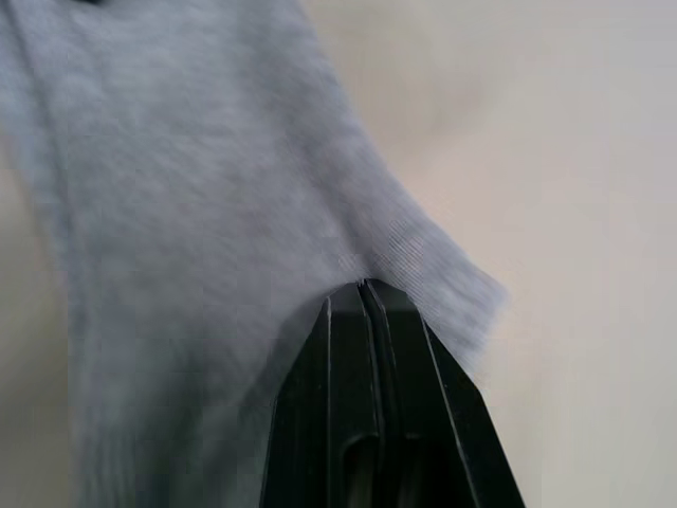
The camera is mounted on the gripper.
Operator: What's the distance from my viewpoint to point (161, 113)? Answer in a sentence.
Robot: Point (161, 113) lies at roughly 4.0 inches from the camera.
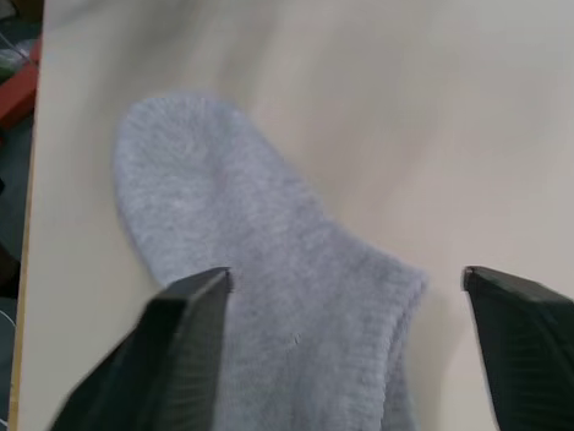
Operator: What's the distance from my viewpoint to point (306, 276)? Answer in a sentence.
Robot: Point (306, 276) lies at roughly 6.6 inches from the camera.
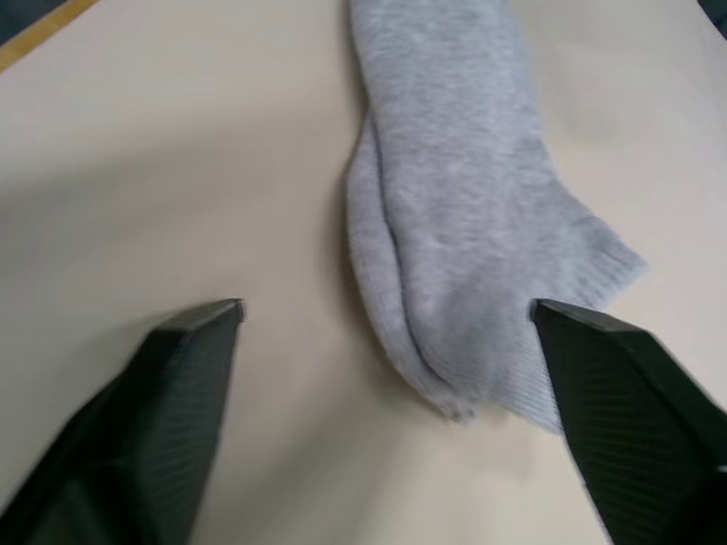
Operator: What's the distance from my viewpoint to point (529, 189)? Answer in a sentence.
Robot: Point (529, 189) lies at roughly 6.7 inches from the camera.
